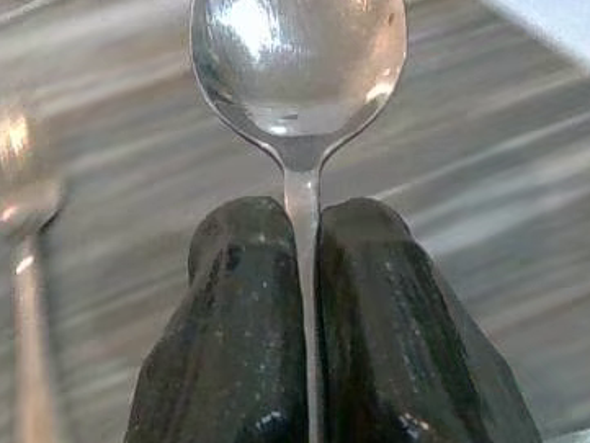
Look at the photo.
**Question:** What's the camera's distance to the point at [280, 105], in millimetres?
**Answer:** It's roughly 122mm from the lens.

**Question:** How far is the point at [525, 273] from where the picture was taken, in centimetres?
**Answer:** Depth: 16.1cm.

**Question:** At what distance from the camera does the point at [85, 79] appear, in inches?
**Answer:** Approximately 11.9in.

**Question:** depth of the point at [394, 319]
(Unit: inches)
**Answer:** Its depth is about 2.7in.

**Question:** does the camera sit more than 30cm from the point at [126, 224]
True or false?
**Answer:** false

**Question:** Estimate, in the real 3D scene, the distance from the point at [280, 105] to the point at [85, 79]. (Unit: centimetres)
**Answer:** My estimate is 20.9cm.

